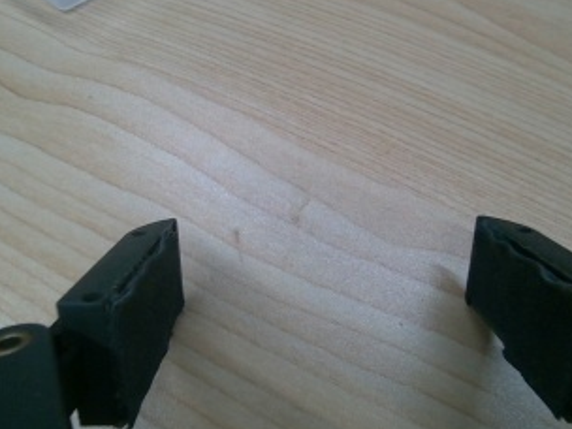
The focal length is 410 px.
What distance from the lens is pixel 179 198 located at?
0.121 metres

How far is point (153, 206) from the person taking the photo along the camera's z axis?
4.71 inches

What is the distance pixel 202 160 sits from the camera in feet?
0.418

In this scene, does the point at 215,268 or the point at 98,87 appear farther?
the point at 98,87

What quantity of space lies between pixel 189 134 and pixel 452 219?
0.085 meters

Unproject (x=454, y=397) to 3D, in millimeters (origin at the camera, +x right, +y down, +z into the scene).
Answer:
(39, 43, 94)

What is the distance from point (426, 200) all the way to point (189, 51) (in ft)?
0.332

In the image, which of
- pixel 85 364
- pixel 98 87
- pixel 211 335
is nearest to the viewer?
pixel 85 364

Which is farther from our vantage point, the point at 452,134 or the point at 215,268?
the point at 452,134

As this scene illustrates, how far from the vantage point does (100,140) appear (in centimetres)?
13.2

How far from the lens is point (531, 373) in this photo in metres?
0.072

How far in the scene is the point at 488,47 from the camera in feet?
0.501

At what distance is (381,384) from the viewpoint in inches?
3.77

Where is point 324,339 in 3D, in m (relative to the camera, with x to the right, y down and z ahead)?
(0.010, 0.031, 0.101)

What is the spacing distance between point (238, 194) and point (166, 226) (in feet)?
0.127

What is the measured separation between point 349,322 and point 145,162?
77 millimetres

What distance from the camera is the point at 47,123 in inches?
5.34

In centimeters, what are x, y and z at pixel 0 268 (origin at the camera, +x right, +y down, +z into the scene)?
(-7.7, 1.4, 11.0)

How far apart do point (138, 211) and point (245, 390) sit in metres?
0.058

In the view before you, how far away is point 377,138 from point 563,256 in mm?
72

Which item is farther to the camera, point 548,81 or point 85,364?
point 548,81

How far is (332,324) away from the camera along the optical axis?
4.05 inches

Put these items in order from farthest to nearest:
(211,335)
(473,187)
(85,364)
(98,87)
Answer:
(98,87) > (473,187) > (211,335) > (85,364)
